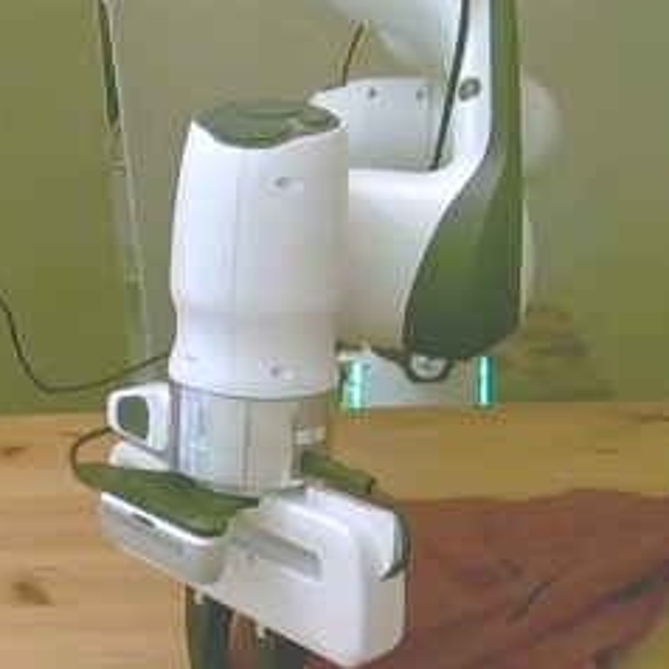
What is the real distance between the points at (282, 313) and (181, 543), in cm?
15.9
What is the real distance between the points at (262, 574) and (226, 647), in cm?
9.5
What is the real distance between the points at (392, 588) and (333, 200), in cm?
18.6
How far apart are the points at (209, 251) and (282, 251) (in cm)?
3.4
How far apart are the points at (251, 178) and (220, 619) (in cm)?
25.7
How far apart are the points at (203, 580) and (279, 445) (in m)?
0.11
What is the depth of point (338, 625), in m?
0.53
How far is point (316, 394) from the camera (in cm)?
54.7
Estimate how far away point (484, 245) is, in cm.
55.6
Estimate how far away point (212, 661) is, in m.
0.64
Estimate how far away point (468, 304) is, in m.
0.56
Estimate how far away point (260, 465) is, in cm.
54.0
